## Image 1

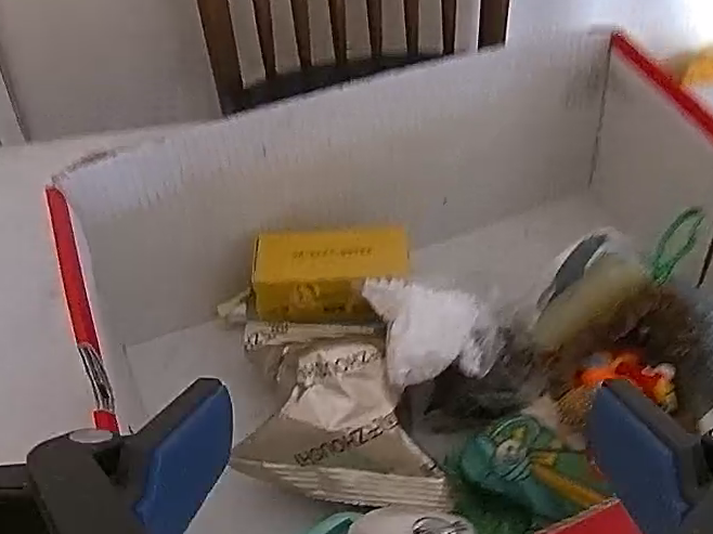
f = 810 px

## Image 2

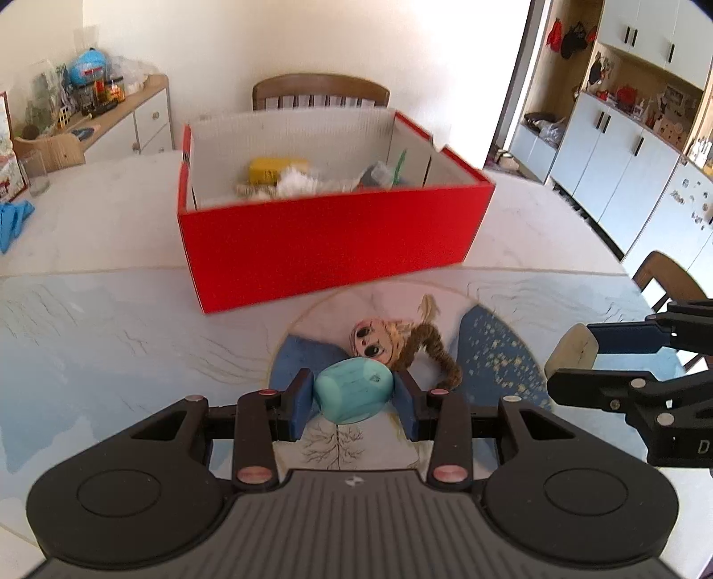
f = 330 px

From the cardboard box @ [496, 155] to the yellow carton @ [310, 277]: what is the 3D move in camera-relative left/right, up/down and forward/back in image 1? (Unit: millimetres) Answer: 88 left, 57 down and 61 back
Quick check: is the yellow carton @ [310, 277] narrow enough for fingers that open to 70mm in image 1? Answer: yep
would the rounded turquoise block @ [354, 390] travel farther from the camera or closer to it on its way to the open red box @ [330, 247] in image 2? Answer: farther
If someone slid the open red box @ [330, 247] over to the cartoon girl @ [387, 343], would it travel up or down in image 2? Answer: down
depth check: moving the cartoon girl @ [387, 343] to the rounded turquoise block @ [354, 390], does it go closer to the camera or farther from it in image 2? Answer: closer
